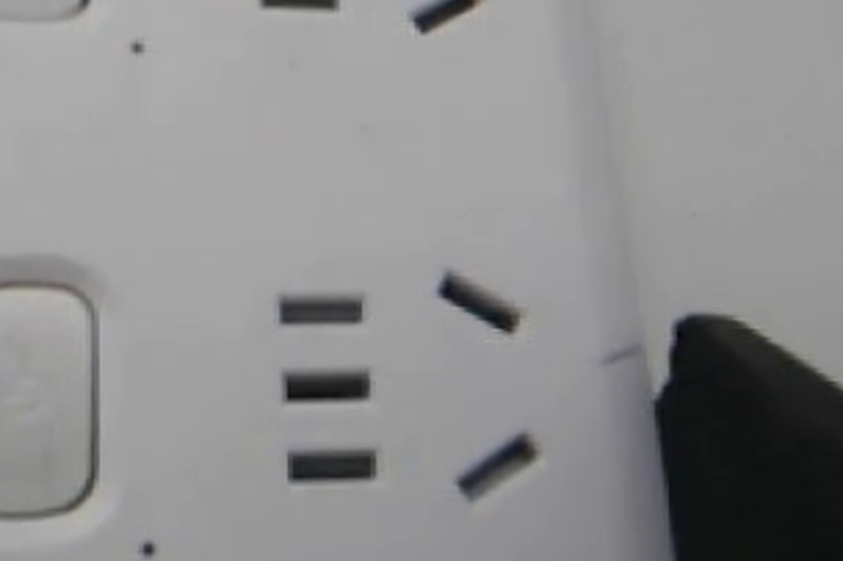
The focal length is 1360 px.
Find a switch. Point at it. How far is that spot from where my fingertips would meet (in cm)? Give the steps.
Where the fingertips would meet: pixel (257, 469), depth ≈ 12.0 cm
Switch: pixel (26, 341), depth ≈ 10.8 cm
Ahead = object depth - fingertip depth = 10.8 - 12.0 = -1.2 cm
Right of the fingertips ≈ -1.8 cm
Down from the fingertips ≈ -1.3 cm
Distance = √(ahead² + right² + down²) = √((-1.2)² + (-1.8)² + (-1.3)²) = 2.5 cm
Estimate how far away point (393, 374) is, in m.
0.112
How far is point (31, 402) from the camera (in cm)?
10.6
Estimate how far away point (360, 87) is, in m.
0.120
